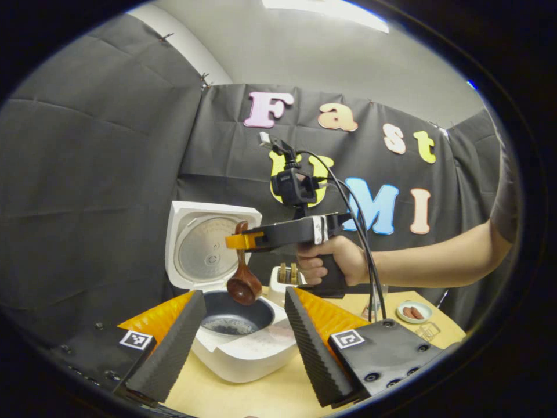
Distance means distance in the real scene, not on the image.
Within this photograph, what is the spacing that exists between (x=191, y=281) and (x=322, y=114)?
1.208m

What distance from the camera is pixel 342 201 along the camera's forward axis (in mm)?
1001

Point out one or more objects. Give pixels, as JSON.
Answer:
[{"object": "table", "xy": [271, 395]}, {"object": "wooden spoon", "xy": [243, 278]}, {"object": "rice cooker", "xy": [242, 342]}]

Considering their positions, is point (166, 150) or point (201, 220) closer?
point (201, 220)

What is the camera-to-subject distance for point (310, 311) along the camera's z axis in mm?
103

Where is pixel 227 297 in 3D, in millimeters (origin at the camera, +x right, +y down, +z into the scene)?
(-133, 285, 452)

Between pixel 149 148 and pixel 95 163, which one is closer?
pixel 95 163

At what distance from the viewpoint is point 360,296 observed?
2.716ft

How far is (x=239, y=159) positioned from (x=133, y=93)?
0.718 meters

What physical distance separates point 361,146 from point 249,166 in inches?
27.66

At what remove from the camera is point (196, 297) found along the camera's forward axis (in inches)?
4.54

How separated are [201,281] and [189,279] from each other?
39 millimetres

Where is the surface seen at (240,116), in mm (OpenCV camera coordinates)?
(-210, -663, 1010)

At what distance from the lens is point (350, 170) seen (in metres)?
1.009

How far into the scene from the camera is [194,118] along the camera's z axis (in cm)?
99.2

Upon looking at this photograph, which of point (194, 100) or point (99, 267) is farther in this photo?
point (194, 100)

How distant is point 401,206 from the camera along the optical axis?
99.8 centimetres

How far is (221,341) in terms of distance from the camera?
0.860ft
